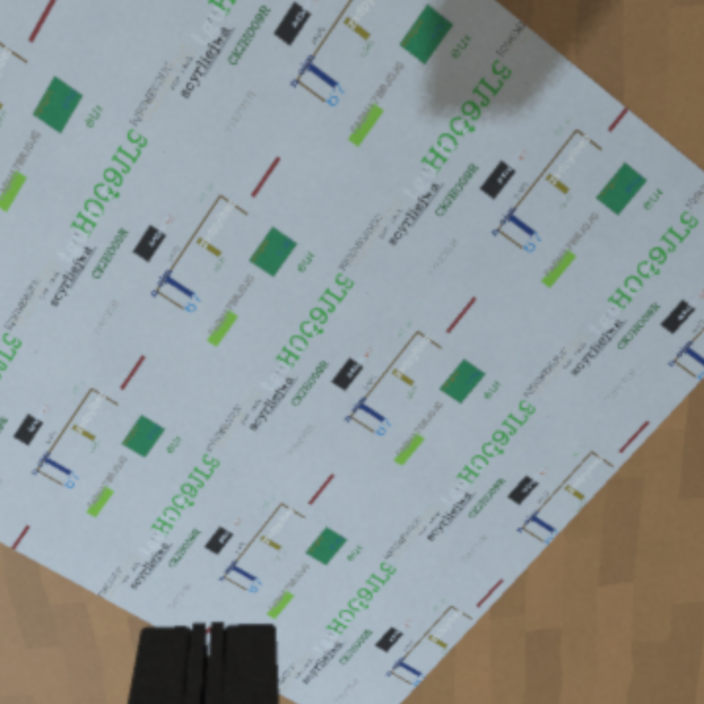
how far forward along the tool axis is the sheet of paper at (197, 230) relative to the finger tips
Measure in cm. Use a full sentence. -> Projected onto the approach axis, the distance from the fingertips to the sheet of paper at (197, 230) comes to 11.5 centimetres.
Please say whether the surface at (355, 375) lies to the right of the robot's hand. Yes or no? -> yes
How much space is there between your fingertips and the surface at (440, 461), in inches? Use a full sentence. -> From the end effector fingertips to the surface at (440, 461) it is 5.2 inches.
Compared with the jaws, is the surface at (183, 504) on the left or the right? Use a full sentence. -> With the gripper as reference, the surface at (183, 504) sits to the left.
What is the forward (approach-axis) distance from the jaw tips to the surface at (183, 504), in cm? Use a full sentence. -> Along the gripper's pointing direction, the surface at (183, 504) lies ahead of the fingertips by 11.3 centimetres.
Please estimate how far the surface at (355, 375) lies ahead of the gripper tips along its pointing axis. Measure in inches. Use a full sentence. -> The remaining forward travel before the fingers are even with the surface at (355, 375) is 4.5 inches.
